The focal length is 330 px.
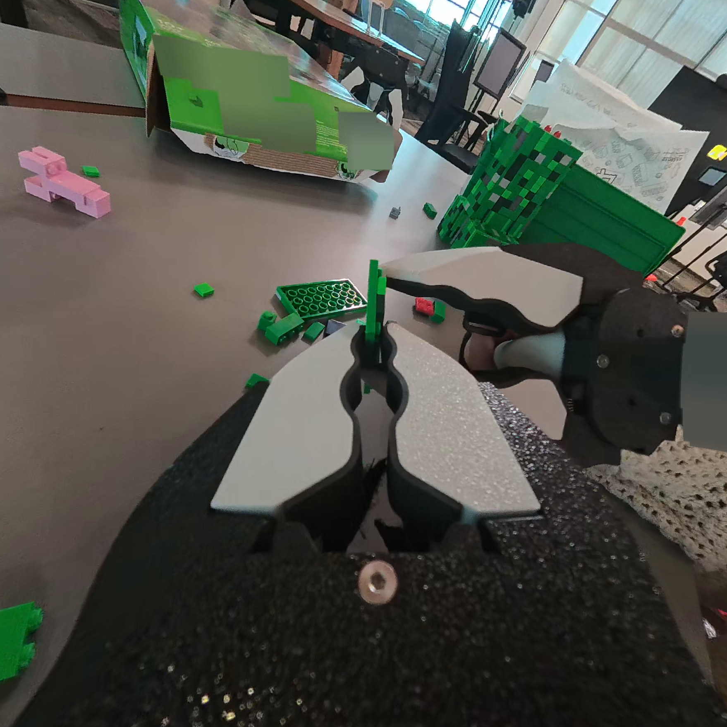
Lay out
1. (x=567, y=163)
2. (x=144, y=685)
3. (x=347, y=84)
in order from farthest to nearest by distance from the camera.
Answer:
(x=347, y=84) → (x=567, y=163) → (x=144, y=685)

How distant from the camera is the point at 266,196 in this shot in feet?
1.04

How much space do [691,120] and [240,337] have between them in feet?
20.31

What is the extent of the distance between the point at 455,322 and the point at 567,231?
0.29 meters

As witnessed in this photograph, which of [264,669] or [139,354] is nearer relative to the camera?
[264,669]

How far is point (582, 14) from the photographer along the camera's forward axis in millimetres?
4527

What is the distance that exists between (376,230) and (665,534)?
0.35 m

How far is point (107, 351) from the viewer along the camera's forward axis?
16.5cm

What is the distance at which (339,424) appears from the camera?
0.08 metres

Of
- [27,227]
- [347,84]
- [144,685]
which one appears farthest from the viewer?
[347,84]

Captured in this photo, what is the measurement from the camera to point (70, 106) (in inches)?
11.39

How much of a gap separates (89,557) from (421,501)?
120mm

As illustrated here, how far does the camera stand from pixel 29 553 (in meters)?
0.11

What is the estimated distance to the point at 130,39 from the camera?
358 millimetres

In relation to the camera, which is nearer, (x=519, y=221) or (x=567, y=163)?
(x=567, y=163)

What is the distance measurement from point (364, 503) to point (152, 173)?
0.30 meters

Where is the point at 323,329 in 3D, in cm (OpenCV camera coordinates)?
(-2.7, -2.3, 22.8)

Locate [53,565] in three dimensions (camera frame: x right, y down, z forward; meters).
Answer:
(-0.100, 0.065, 0.114)

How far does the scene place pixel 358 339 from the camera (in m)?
0.12

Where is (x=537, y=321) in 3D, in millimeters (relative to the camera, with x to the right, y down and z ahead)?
(75, -18, 140)

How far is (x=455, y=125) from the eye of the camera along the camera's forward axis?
188.7cm

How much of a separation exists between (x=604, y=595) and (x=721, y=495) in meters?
0.26

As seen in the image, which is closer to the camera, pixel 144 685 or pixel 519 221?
pixel 144 685
